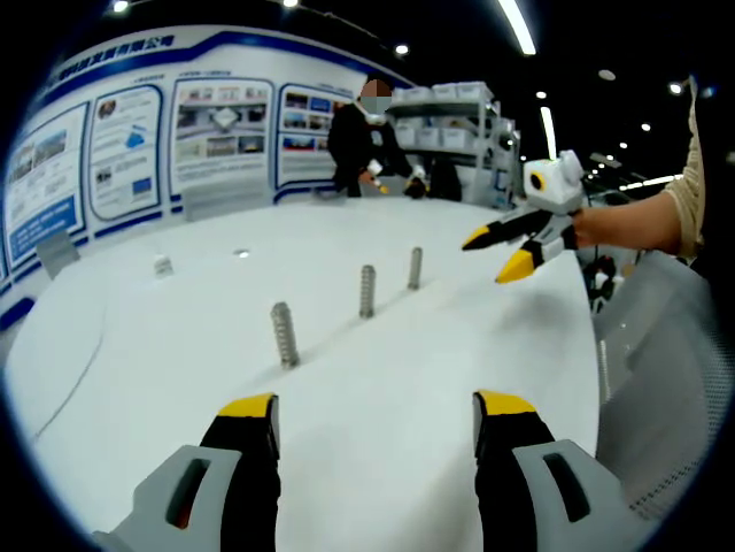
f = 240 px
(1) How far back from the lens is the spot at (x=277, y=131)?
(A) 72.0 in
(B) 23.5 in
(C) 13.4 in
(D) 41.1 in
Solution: (A) 72.0 in
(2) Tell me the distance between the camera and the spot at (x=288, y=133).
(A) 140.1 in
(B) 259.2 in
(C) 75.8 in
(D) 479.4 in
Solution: (C) 75.8 in
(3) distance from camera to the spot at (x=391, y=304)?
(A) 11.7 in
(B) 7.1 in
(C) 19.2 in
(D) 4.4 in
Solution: (A) 11.7 in
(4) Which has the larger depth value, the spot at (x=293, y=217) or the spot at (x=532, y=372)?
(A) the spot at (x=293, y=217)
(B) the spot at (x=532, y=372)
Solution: (A) the spot at (x=293, y=217)
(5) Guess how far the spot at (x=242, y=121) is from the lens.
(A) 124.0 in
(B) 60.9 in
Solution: (B) 60.9 in
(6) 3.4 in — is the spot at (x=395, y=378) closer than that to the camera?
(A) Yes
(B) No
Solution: (B) No
